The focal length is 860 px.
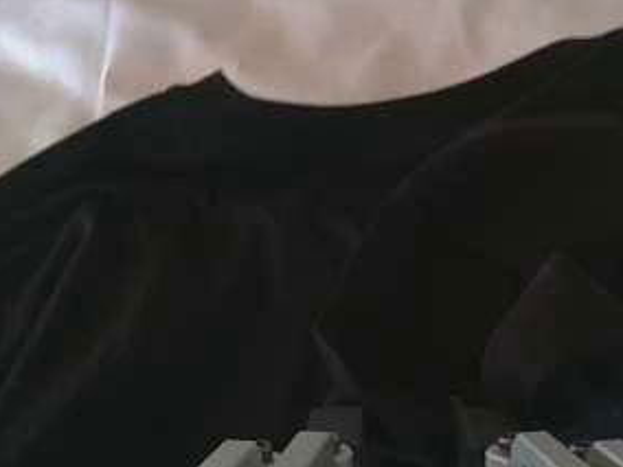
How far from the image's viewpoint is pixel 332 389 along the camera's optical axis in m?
0.29

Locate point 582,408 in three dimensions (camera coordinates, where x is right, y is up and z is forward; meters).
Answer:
(0.081, -0.052, 0.250)

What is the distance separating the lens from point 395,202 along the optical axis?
327 millimetres

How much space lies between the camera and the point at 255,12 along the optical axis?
1.716ft

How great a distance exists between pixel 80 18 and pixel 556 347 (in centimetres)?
43.1

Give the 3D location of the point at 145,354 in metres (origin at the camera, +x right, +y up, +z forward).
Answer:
(-0.059, -0.044, 0.315)

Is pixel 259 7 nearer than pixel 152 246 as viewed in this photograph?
No

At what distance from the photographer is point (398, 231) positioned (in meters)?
0.32

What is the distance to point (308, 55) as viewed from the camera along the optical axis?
47.5cm

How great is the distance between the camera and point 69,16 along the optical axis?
1.937 ft

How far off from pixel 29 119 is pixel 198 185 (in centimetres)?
17.2

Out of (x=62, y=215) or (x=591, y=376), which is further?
(x=62, y=215)

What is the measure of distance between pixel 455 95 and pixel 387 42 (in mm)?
95

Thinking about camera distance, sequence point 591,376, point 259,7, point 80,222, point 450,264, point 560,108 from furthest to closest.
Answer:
point 259,7 > point 80,222 > point 560,108 > point 450,264 > point 591,376

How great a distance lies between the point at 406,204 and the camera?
32.4cm

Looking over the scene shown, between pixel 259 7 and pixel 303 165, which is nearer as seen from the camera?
pixel 303 165

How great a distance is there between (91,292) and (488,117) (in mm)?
182

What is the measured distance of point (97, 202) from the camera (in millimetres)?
390

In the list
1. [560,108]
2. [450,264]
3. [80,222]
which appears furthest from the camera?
[80,222]

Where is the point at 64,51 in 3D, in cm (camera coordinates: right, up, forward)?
(-15.6, 11.6, 55.8)

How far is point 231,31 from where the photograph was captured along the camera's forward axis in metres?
0.51

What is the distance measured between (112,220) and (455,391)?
0.581 ft

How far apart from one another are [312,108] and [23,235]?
14.1 centimetres
